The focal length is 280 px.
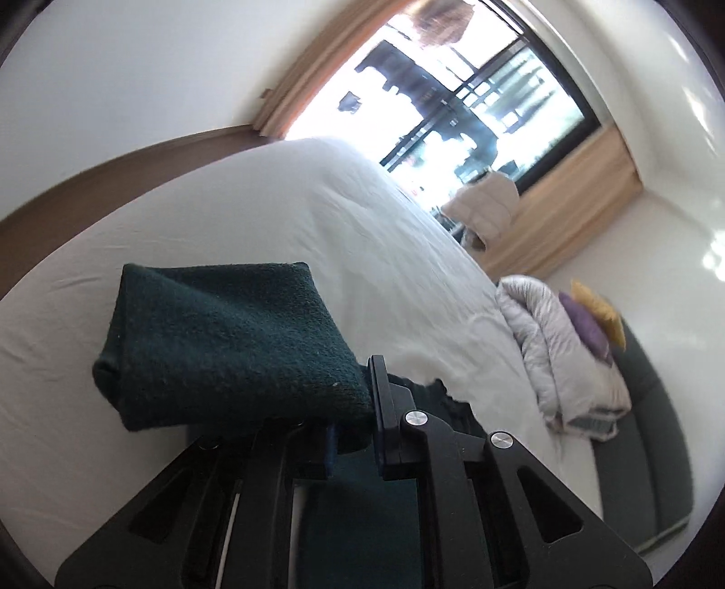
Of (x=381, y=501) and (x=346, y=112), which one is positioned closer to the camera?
(x=381, y=501)

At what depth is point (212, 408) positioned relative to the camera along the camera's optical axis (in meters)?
0.066

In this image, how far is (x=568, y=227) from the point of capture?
2.041 m

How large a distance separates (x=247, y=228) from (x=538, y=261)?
274.4 cm

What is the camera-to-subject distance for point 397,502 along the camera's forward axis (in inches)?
10.06

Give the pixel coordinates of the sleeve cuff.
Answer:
(226, 344)

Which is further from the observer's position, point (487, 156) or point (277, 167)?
point (487, 156)

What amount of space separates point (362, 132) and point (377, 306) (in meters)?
3.039

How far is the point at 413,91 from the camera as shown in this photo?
250.6 cm

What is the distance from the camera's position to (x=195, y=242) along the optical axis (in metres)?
0.304

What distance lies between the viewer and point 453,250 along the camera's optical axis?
131.3 cm

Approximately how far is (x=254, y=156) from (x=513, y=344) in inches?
47.64

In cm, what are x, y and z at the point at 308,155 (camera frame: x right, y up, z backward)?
(-13.1, 40.4, -73.8)

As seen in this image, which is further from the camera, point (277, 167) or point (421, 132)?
point (421, 132)

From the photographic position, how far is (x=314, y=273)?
0.434 metres

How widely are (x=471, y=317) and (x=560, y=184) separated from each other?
1.997m

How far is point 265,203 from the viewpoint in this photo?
0.455 m

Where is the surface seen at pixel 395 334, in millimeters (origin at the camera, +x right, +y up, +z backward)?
(73, -70, -494)
